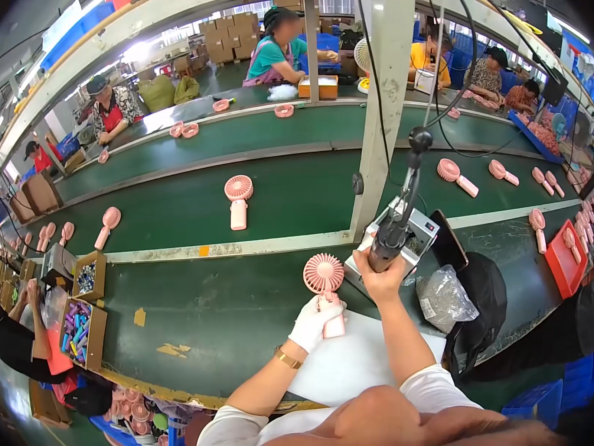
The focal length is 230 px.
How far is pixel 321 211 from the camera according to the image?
69.7 cm

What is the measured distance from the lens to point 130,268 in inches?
22.16

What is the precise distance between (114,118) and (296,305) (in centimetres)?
193.8

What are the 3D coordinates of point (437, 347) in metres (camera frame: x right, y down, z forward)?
(0.322, 0.281, 0.388)

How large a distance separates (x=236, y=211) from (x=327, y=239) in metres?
0.271

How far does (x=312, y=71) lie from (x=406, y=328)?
1036 mm

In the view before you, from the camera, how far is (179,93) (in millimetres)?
2607

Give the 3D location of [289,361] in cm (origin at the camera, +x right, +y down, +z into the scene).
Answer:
(-1.3, 26.0, 37.2)

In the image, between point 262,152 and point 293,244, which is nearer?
point 293,244

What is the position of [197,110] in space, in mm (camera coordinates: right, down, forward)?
(-576, -658, 1120)

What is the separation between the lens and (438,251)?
1.708ft

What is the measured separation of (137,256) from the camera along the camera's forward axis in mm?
585

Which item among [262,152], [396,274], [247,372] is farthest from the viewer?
[262,152]

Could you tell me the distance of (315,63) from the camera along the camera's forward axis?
837 millimetres

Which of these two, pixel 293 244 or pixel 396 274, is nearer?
pixel 396 274

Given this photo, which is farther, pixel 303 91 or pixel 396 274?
pixel 303 91

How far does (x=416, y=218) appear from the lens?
0.431m

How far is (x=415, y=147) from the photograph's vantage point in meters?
0.162

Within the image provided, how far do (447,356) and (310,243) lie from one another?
0.458 meters

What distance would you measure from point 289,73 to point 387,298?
4.331 feet

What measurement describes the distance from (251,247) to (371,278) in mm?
347

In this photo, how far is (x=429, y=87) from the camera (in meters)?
0.994

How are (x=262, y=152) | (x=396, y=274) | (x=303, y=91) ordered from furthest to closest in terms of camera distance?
(x=303, y=91) → (x=262, y=152) → (x=396, y=274)
